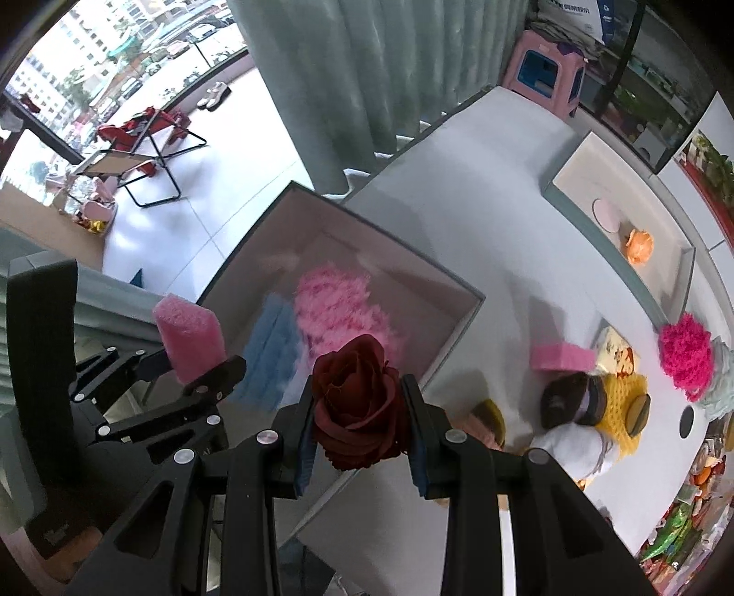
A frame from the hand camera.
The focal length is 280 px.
Distance from camera: which is greater, the dark red fabric rose at (355, 403) or pixel (568, 367)?

Pixel (568, 367)

At what distance from the camera does pixel (448, 435) appear?

Approx. 7.5 centimetres

Compute the depth of pixel (214, 234) in camera coordinates.

Approx. 102.1 centimetres

Distance of pixel (250, 217) from camera < 60 centimetres? True or false?

False

How far does pixel (390, 336) lie from the point of view of this shot?

Approx. 23.7 centimetres

So which is further, pixel (574, 439) or pixel (214, 132)?

Pixel (214, 132)

